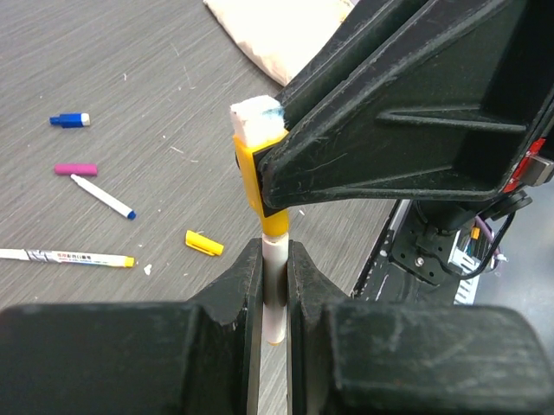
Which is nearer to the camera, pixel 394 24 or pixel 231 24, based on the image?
pixel 394 24

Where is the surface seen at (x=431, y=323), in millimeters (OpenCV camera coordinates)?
(15, 11, 34)

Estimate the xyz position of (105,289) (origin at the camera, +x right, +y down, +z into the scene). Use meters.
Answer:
(-0.164, 0.076, 0.321)

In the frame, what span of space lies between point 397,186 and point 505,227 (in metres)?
0.355

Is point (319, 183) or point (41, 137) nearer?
point (319, 183)

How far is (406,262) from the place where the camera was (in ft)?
1.328

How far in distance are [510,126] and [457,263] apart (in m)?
0.382

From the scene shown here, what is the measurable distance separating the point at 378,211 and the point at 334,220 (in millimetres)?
67

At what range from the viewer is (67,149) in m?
0.381

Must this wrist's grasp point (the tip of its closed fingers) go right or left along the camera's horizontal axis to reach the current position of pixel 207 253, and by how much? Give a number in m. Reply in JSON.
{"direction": "left", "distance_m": 0.072}

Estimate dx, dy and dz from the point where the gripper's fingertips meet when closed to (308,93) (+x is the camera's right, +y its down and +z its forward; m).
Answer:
(0.011, -0.050, -0.053)

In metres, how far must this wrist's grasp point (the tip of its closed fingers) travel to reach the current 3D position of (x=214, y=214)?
0.246

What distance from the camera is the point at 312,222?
41.0cm

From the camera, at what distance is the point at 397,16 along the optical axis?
0.316 ft

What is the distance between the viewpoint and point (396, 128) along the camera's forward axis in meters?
0.094

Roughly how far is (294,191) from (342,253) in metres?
0.324

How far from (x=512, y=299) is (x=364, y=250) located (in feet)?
0.659

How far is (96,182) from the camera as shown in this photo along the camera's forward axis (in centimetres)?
37.0

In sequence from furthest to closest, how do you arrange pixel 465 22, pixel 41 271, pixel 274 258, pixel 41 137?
pixel 41 137 → pixel 41 271 → pixel 274 258 → pixel 465 22

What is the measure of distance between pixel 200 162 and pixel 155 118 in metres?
0.086

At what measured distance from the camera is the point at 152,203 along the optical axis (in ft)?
1.227

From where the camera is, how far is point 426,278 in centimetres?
40.0

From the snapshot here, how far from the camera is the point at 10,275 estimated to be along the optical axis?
30.7 cm

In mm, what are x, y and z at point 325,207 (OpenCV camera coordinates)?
(61, -1, 426)

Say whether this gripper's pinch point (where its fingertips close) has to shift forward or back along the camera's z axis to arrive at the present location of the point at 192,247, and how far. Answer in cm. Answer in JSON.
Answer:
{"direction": "forward", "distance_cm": 20.9}

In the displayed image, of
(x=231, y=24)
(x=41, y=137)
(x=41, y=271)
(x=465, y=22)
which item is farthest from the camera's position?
(x=231, y=24)

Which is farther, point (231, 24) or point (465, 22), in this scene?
point (231, 24)
